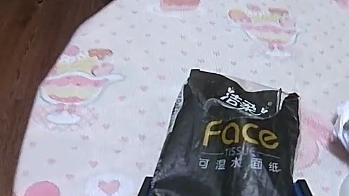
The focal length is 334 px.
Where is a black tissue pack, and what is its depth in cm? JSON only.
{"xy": [230, 155], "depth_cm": 11.5}
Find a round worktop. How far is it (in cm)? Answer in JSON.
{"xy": [173, 47], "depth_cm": 20.6}
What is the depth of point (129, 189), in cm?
13.9
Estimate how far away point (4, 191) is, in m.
0.608
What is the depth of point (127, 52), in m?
0.197
